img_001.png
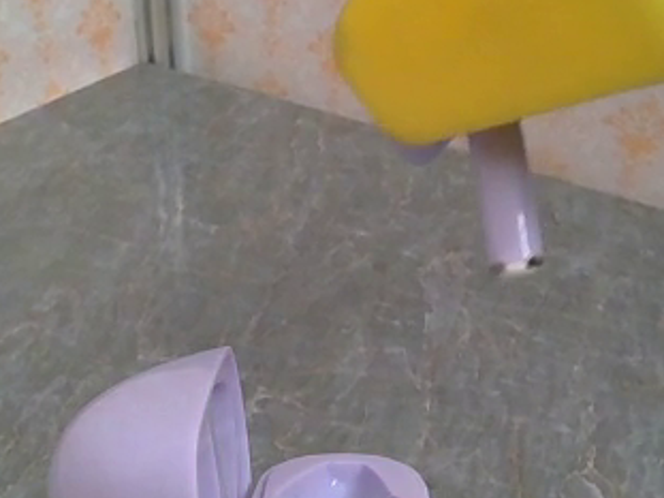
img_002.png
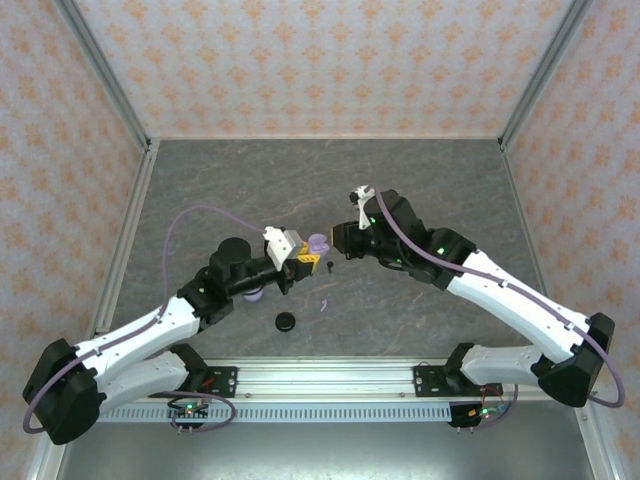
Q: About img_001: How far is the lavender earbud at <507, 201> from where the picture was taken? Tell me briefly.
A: Close to 90 mm.
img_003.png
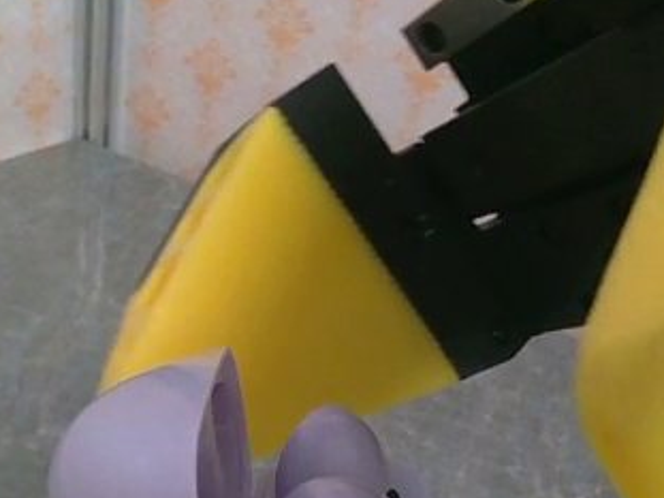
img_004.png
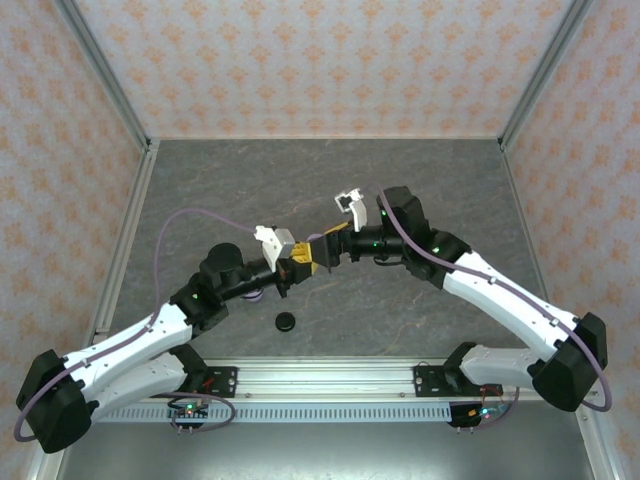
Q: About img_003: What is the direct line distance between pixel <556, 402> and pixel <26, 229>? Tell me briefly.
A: Straight line: 431 mm.
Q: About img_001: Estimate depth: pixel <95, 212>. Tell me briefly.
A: Roughly 599 mm.
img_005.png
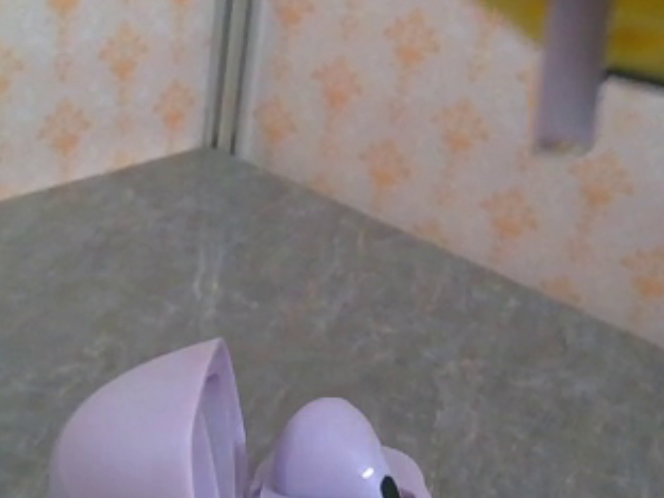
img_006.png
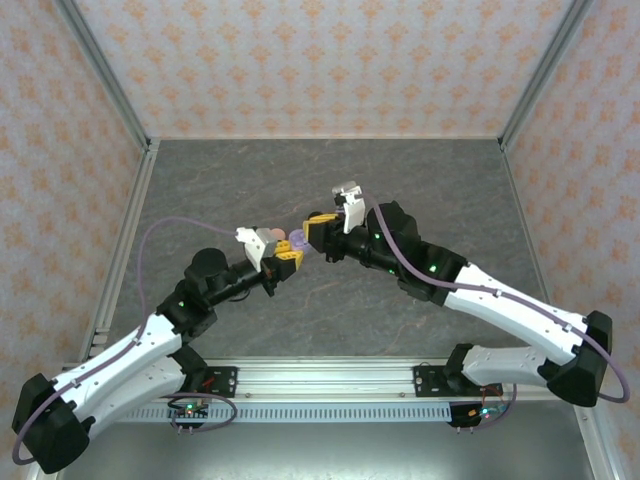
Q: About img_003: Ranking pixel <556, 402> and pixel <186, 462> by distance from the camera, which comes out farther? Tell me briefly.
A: That would be pixel <556, 402>.
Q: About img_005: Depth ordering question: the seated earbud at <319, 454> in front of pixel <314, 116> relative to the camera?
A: yes
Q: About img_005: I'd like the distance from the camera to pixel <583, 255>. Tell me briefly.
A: About 763 mm from the camera.
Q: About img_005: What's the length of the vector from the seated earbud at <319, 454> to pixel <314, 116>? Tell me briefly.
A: Straight line: 819 mm.
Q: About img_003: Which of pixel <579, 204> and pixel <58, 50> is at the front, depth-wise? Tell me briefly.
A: I'd say pixel <579, 204>.
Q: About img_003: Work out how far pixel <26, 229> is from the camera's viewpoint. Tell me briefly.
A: Its depth is about 678 mm.
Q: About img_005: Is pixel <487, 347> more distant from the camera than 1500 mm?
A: no
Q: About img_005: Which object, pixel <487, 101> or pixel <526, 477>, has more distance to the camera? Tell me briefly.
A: I'd go with pixel <487, 101>.
